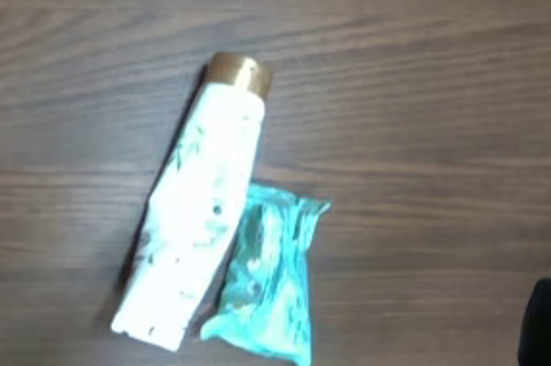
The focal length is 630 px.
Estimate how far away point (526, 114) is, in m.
0.53
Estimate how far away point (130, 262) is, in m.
0.45
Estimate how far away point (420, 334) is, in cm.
47.6
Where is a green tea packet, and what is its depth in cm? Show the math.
Location: (262, 320)
Edge pixels: (254, 352), (307, 197)
Size in the image = √((307 - 254)² + (352 - 197)²) = 164 px
Actual size ≈ 11.6 cm
Distance from the camera = focal length × actual size / size in the image = 630 × 11.6 / 164 = 44.6 cm
